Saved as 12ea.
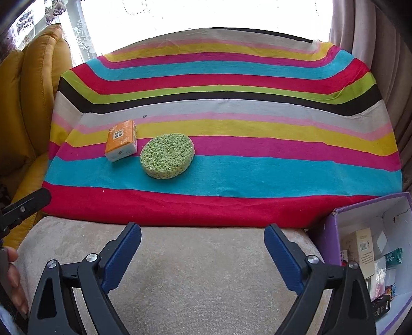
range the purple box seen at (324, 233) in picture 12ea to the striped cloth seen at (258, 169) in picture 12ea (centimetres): 12.9
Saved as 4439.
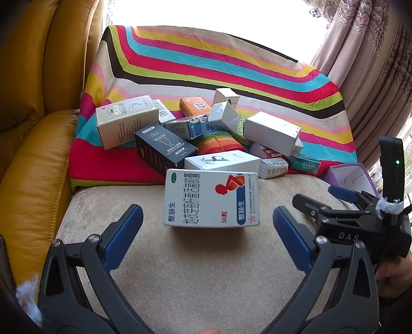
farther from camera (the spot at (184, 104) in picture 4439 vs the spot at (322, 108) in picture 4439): spot at (322, 108) in picture 4439
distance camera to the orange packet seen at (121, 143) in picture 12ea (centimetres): 22.9
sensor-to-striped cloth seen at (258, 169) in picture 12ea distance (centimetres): 20.9
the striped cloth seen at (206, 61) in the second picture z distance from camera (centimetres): 49.4
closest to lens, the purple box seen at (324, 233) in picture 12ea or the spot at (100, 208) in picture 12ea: purple box seen at (324, 233) in picture 12ea
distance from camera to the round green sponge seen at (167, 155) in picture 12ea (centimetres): 21.9
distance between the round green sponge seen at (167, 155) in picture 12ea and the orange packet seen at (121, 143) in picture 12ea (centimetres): 8.2
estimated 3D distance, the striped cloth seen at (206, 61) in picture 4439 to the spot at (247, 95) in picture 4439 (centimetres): 21.4
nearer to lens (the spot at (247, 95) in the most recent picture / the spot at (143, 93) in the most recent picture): spot at (143, 93) in the most recent picture
